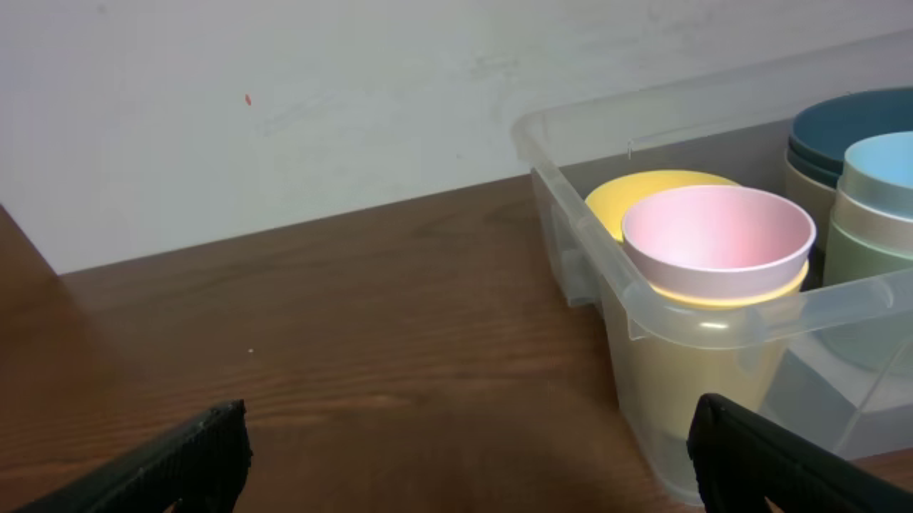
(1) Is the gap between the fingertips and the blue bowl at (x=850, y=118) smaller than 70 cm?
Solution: Yes.
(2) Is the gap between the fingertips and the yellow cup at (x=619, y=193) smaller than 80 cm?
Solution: Yes.
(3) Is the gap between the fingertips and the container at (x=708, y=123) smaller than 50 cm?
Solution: Yes.
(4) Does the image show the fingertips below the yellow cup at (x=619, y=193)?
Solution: Yes.
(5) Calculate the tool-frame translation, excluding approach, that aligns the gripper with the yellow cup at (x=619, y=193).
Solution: 13.4 cm right, then 5.0 cm down.
